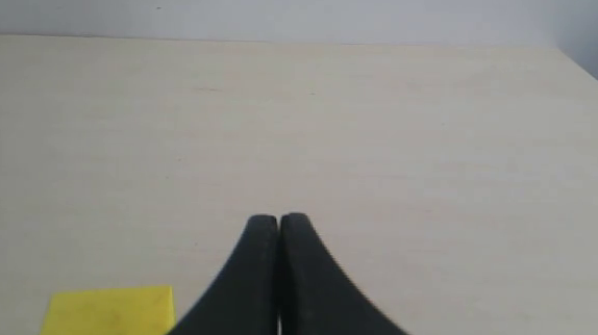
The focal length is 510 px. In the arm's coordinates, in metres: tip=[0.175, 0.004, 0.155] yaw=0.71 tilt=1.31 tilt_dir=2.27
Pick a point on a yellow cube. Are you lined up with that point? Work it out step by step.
Yellow cube: at (102, 334)
Where the gripper would land if lowered straight down: below the picture
Offset right in the picture ≈ -0.066 m
Offset up in the picture ≈ 0.043 m
Picture right, in the arm's axes = (cos(yaw), sin(yaw)) = (cos(0.71), sin(0.71)) = (0.758, 0.652)
Picture up, in the arm's axes = (-sin(yaw), cos(yaw)) = (-0.652, 0.758)
Move = offset right × picture right + offset up × picture up = -0.066 × (0.758, 0.652) + 0.043 × (-0.652, 0.758) = (-0.078, -0.010) m
New position = tip + move = (0.175, 0.004) + (-0.078, -0.010) = (0.097, -0.006) m
Distance to move = √((-0.078)² + (-0.010)²) = 0.079 m
Lined up (within 0.02 m)? 0.079 ≥ 0.02, so no
